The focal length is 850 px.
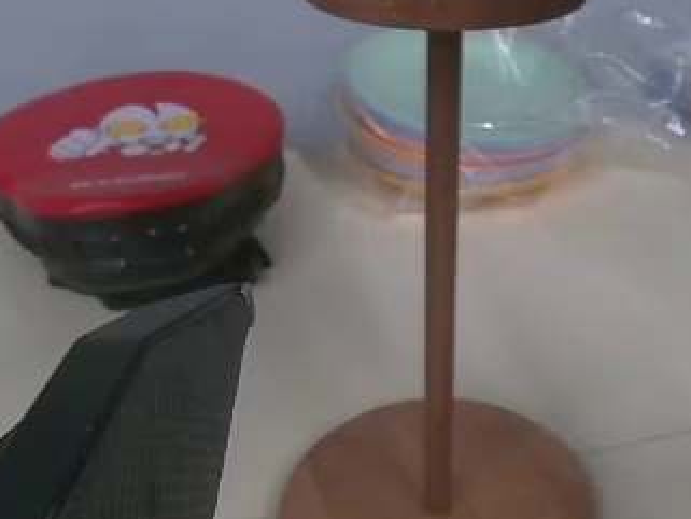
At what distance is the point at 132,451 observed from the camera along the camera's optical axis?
0.238 ft

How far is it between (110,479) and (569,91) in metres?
0.639

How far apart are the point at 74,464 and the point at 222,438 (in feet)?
0.097

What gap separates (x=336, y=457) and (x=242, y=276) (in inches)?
7.64

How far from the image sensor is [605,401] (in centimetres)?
43.5

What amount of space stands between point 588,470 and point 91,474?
369 millimetres

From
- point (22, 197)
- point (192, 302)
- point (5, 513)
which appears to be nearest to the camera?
point (5, 513)

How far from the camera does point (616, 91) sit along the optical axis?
0.661 meters

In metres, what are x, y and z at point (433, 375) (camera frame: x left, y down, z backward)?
(-0.036, 0.048, -0.347)

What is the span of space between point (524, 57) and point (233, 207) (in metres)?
0.282

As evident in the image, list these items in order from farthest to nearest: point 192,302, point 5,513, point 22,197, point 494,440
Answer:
1. point 22,197
2. point 494,440
3. point 192,302
4. point 5,513

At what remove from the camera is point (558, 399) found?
0.440 meters

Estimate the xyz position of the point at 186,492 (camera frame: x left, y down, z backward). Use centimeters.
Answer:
(1.5, 2.2, -8.3)

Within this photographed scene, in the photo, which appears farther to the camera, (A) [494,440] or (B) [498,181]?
(B) [498,181]

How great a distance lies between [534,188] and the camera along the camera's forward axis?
0.618 m

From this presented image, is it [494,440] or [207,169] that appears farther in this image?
[207,169]

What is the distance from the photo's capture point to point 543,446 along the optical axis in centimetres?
40.4

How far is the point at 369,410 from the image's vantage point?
0.431 m

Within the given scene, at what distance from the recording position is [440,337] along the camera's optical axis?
334mm

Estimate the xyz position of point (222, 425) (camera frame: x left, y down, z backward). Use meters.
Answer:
(0.013, 0.018, -0.095)

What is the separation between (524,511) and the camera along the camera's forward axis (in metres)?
0.373

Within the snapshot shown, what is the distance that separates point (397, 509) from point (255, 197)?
261 mm

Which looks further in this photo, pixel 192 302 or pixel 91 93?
pixel 91 93
